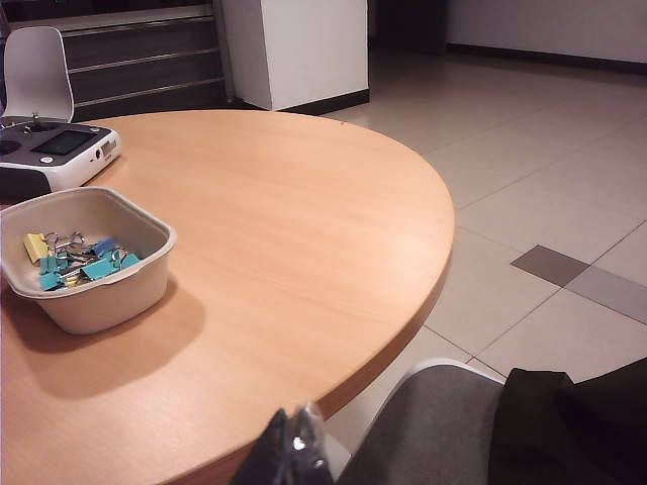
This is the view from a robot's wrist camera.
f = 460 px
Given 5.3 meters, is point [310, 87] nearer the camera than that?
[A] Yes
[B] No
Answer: [A]
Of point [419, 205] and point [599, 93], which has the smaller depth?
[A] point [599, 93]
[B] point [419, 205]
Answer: [B]
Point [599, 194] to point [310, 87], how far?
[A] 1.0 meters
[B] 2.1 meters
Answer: [B]
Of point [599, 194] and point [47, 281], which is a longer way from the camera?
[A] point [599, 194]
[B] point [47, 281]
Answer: [A]
